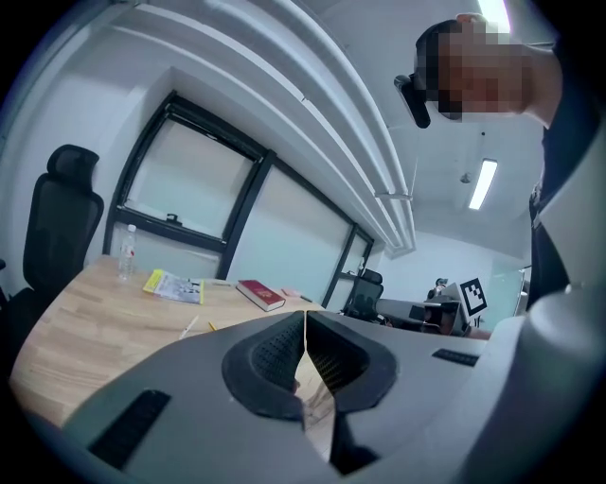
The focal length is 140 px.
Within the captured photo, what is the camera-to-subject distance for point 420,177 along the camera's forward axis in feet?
7.15

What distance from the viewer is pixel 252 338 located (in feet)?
0.20

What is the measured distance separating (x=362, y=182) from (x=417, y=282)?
112.48 inches

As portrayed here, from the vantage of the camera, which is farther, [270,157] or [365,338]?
[270,157]

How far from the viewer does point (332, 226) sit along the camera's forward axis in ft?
6.56

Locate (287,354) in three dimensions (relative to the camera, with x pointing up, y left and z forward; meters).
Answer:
(-0.071, 0.010, 0.075)

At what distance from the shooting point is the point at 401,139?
1.63 metres

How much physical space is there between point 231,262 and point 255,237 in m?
0.32

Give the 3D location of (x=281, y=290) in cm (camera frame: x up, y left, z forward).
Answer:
(-40.2, 17.0, 110.6)

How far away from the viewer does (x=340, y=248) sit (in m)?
2.25

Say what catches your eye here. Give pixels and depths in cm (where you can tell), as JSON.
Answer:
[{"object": "closed red hardback book", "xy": [260, 295], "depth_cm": 77.4}, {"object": "black high-backed office chair", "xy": [59, 227]}, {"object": "clear plastic bottle", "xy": [126, 254]}, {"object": "yellow-covered booklet", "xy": [173, 285], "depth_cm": 51.5}]

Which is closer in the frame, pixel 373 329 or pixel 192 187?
pixel 373 329

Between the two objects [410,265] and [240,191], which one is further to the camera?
[410,265]

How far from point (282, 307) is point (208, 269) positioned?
2.400ft

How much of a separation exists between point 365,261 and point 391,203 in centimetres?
154.9

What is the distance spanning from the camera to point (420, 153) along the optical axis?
1.69 metres

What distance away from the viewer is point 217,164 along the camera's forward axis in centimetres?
92.4

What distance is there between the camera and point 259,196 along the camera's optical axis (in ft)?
4.05
